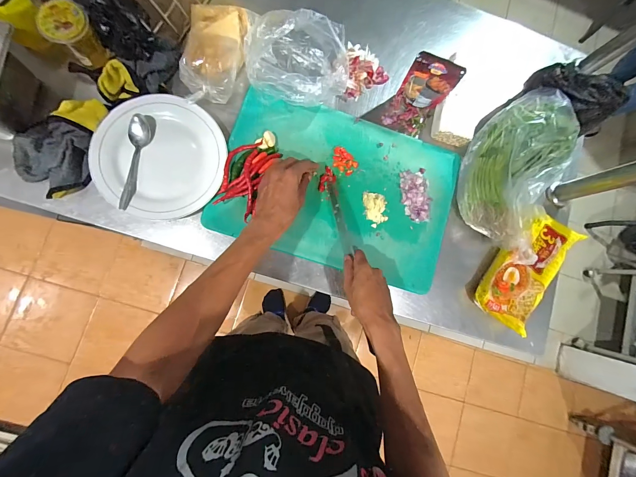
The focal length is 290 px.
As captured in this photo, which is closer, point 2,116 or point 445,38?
point 2,116

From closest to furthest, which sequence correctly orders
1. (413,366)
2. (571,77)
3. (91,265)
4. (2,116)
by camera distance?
(2,116), (571,77), (91,265), (413,366)

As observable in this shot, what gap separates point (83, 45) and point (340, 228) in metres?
0.510

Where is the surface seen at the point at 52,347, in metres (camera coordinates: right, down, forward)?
(-1.186, 0.488, 1.285)

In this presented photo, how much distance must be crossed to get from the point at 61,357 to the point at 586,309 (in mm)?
2623

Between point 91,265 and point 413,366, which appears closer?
point 91,265

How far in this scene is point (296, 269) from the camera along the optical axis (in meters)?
0.536

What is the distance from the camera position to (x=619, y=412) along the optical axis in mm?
1583

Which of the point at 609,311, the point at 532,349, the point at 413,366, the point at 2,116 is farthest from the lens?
the point at 609,311

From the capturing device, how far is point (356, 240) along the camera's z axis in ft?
1.792

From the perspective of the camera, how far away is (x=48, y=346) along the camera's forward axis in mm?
1277

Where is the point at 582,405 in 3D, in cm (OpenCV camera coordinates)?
(137.0, 86.4, 149.0)

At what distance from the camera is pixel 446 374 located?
142.6 cm

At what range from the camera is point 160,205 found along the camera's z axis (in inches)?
20.26

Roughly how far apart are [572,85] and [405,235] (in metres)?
0.395

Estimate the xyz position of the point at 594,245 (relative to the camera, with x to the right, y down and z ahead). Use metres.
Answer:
(1.504, 0.038, 1.563)

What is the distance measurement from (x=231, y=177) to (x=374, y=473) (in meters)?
0.473

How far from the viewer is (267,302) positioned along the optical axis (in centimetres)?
132.6

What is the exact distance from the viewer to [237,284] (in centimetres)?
38.7

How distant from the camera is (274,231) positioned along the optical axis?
43.0cm

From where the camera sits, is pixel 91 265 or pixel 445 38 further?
pixel 91 265

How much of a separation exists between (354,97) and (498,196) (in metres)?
0.335

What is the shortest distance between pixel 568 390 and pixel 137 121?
7.027ft
